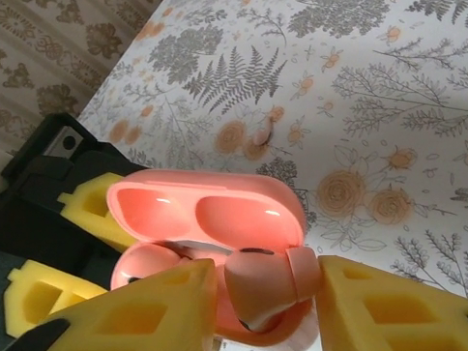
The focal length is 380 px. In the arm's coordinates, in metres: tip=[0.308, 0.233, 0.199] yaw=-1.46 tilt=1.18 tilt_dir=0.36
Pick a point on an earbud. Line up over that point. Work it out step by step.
Earbud: at (268, 281)
Where the gripper would land: (265, 275)
Gap right in the picture: about 0.008 m
Gap up in the picture: about -0.006 m
Picture right, in the arm's axes = (cos(yaw), sin(yaw)) = (cos(-1.46), sin(-1.46)) = (0.111, -0.994)
Picture up, in the arm's axes = (-sin(yaw), cos(yaw)) = (0.994, 0.111)
Move = gap right * picture right + gap up * picture up = 0.008 * (0.111, -0.994) + (-0.006) * (0.994, 0.111) = (-0.005, -0.009) m
New position = tip + move = (0.308, 0.233) + (-0.005, -0.009) = (0.303, 0.224) m
Distance to move = sqrt((-0.005)^2 + (-0.009)^2) = 0.010 m
Lined up before moving (within 0.02 m)? 0.010 < 0.02, so yes
